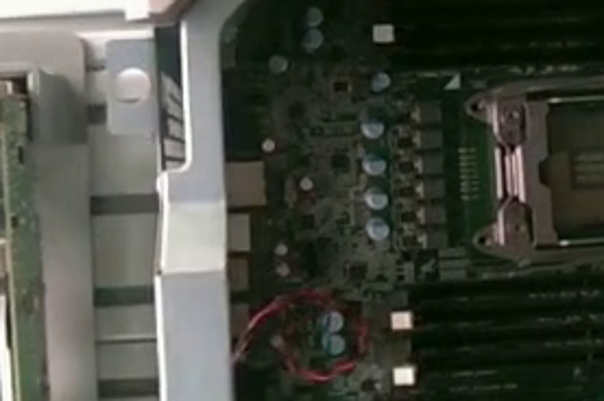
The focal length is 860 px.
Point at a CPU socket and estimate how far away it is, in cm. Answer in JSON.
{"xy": [596, 153], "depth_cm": 35.6}
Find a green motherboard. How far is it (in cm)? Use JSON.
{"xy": [548, 181], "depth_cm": 35.4}
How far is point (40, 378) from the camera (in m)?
0.32
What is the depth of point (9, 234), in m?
0.29
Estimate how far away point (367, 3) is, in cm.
35.4
